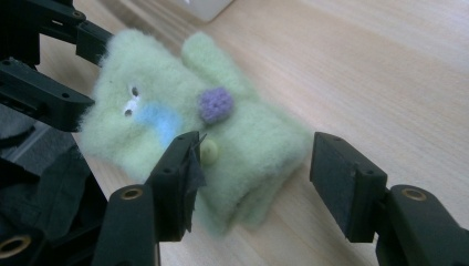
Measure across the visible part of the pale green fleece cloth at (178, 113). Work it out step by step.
True span: about 10.8 cm
Endpoints: (102, 67), (285, 179)
Span in pixels = sqrt((285 - 102)^2 + (179 - 67)^2) = 215 px
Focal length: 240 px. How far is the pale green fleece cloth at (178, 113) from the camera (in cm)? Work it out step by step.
Depth = focal length * true span / span in pixels = 240 * 10.8 / 215 = 12.1 cm
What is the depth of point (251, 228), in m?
0.120
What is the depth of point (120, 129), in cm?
11.7
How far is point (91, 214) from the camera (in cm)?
24.7
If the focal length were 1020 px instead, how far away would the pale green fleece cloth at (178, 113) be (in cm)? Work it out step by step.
Depth = focal length * true span / span in pixels = 1020 * 10.8 / 215 = 51.2 cm
